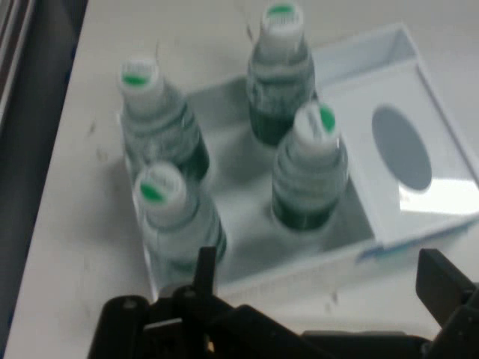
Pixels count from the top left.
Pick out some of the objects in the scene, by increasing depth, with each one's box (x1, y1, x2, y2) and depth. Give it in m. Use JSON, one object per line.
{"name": "clear plastic water bottle", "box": [134, 162, 226, 276], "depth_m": 0.309}
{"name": "clear plastic water bottle", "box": [272, 101, 349, 230], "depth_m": 0.325}
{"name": "clear plastic water bottle", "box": [118, 57, 209, 183], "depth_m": 0.357}
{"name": "clear plastic water bottle", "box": [247, 2, 315, 145], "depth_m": 0.367}
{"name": "white box", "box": [189, 24, 479, 304], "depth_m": 0.398}

